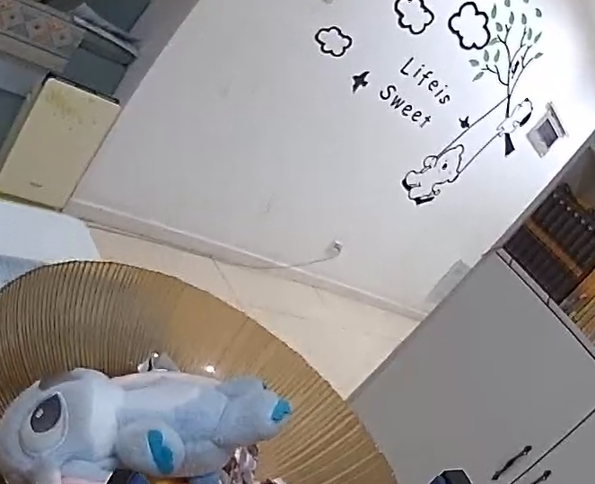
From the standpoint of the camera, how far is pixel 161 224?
7.670 feet

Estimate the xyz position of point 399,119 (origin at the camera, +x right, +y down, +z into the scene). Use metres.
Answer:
(0.503, -0.615, 2.675)

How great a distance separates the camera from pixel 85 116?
1769 mm

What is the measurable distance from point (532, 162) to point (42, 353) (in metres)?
3.757

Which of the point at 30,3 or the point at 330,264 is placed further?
the point at 330,264

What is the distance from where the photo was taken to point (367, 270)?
3.362 meters

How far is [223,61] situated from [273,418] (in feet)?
6.393

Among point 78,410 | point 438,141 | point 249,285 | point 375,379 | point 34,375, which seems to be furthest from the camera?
point 438,141

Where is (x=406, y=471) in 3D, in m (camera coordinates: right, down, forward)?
(0.310, 0.635, 1.431)

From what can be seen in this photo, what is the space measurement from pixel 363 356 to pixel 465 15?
1799 mm

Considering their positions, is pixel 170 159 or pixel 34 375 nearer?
pixel 34 375

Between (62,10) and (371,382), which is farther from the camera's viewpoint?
(62,10)

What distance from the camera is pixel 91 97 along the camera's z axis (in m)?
1.735

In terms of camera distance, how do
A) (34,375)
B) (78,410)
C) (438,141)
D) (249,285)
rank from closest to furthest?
(78,410), (34,375), (249,285), (438,141)

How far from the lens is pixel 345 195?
9.279 ft

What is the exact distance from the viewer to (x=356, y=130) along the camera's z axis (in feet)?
8.457

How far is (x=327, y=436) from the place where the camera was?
1.177 feet

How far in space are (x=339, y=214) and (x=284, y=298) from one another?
53.8cm

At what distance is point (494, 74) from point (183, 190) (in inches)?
69.68

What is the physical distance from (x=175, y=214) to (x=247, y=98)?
23.07 inches

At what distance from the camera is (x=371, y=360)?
2860mm

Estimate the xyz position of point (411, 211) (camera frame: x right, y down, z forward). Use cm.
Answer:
(66.6, -18.9, 320.5)

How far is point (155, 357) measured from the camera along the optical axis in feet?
1.096
